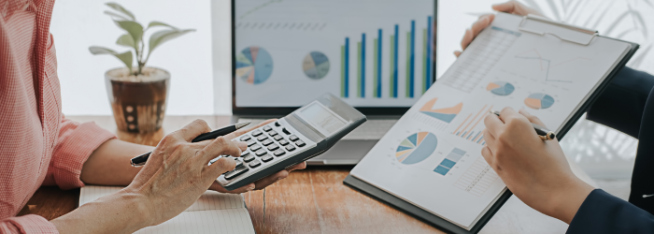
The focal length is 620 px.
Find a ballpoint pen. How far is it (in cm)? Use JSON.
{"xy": [198, 138], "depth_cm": 64.3}
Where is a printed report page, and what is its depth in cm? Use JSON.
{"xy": [462, 107], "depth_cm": 72.7}
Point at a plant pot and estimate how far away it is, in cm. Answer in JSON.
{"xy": [137, 98], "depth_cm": 89.7}
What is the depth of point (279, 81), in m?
0.947
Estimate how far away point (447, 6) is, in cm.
111.9
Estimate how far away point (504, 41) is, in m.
0.759
